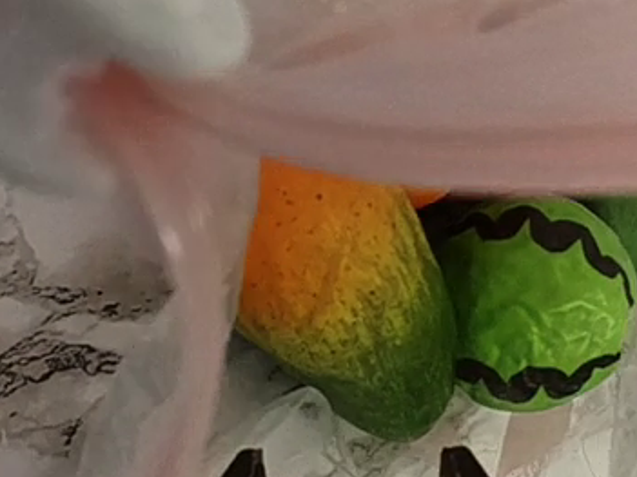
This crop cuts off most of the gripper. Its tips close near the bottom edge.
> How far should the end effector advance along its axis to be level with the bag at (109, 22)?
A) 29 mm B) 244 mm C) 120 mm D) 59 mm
C) 120 mm
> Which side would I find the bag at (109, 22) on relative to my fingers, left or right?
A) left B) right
A) left
